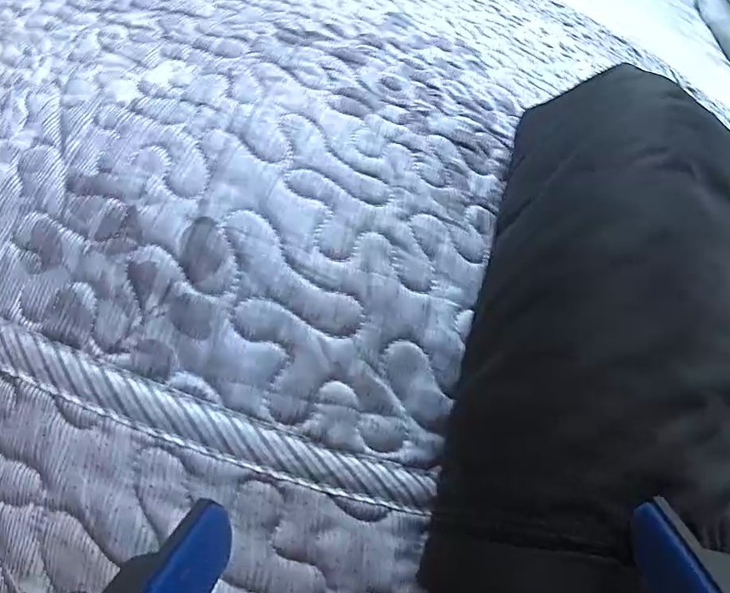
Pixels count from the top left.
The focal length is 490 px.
- the spot at pixel (x=553, y=329) observed depth: 0.15 metres
- which nearer the spot at pixel (x=240, y=501) vs the spot at pixel (x=219, y=27): the spot at pixel (x=240, y=501)
- the spot at pixel (x=234, y=574) distance from viewpoint: 0.13 metres
- the spot at pixel (x=282, y=169) depth estimate: 0.21 metres
- camera range to the spot at pixel (x=596, y=186): 0.17 metres
- depth reading for the spot at pixel (x=675, y=2): 0.87 metres
